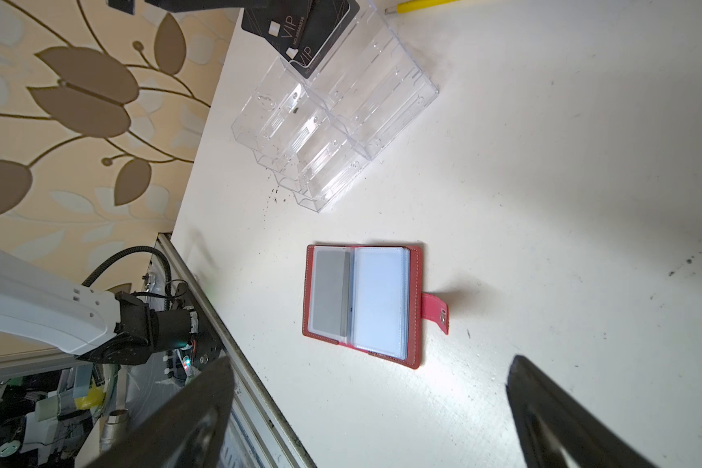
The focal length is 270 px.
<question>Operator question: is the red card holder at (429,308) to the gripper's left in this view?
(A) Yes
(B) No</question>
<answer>B</answer>
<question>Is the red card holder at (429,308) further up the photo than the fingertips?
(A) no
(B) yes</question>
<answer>B</answer>
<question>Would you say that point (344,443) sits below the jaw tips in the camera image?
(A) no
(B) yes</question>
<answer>B</answer>
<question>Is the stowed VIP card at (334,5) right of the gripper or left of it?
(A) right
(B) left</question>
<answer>B</answer>
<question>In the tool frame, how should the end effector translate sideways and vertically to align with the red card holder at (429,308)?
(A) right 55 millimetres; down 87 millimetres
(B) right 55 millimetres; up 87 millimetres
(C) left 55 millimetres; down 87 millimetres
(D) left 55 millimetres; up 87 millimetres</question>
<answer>A</answer>
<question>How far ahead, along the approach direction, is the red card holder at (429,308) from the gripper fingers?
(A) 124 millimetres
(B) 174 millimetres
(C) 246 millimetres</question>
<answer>A</answer>
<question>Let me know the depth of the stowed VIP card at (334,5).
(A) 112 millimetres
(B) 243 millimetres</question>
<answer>B</answer>
